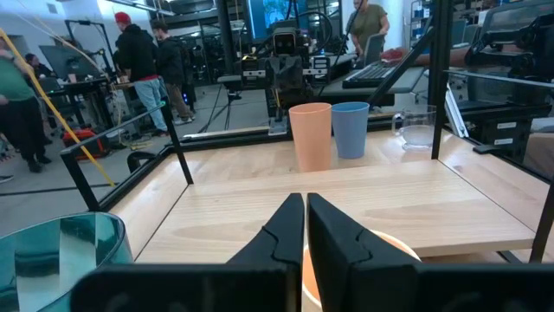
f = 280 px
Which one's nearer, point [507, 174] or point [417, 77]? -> Point [507, 174].
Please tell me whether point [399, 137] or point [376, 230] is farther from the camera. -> Point [399, 137].
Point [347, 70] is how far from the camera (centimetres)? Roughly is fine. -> 136 centimetres.
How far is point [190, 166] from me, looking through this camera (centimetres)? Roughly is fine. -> 67 centimetres.
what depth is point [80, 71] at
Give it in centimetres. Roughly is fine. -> 399 centimetres.
